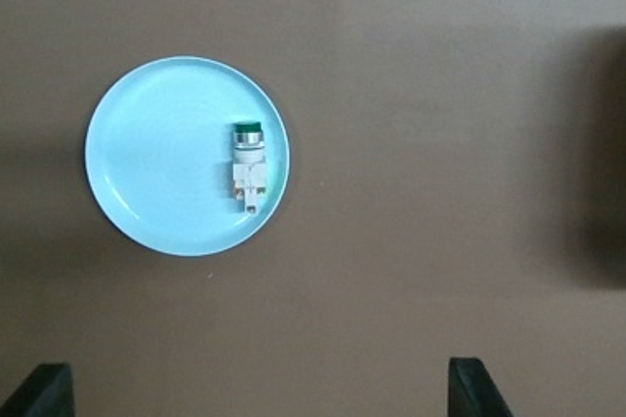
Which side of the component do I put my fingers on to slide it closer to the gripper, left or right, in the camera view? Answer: left
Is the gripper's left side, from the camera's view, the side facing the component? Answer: yes
